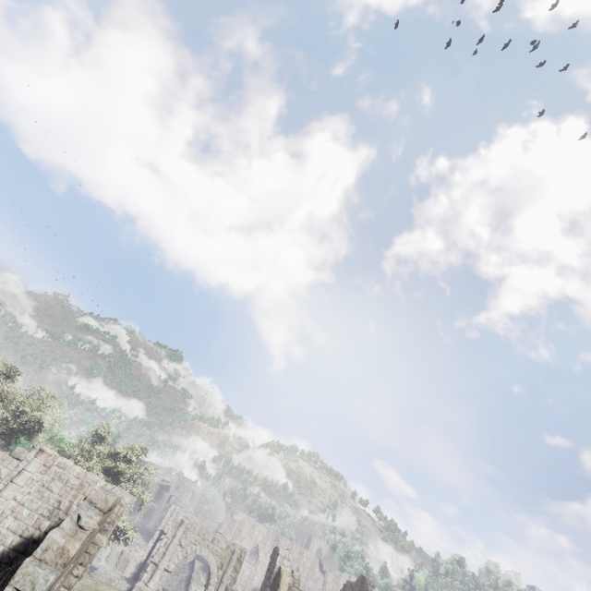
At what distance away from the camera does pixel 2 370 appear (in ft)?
70.7

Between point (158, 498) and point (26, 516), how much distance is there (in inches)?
2273

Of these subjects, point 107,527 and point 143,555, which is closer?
point 107,527

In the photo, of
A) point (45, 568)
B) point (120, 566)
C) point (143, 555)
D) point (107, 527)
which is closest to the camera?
point (45, 568)

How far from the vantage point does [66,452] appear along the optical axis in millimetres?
22953

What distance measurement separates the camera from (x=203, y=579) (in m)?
47.5

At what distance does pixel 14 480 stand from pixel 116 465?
7.77 meters

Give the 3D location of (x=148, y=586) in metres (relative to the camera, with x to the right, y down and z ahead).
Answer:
(-12.36, 24.45, 24.80)

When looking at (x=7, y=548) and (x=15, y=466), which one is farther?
(x=15, y=466)

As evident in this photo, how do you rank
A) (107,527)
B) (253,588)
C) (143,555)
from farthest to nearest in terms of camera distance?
(253,588) → (143,555) → (107,527)

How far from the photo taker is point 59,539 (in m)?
6.91

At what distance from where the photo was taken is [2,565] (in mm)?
13711

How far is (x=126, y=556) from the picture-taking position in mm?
42500

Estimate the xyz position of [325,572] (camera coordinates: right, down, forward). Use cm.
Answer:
(548, 5048, 5394)

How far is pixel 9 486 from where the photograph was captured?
1473 centimetres

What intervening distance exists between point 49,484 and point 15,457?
228 centimetres

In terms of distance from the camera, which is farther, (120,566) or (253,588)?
(253,588)

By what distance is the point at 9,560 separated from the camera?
13.9 m

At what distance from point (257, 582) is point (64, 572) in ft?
197

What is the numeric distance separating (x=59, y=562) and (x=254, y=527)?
199 feet

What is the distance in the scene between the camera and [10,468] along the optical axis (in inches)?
606

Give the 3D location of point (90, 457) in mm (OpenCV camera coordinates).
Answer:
(-15482, 12211, 22266)

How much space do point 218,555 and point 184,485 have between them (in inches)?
1702
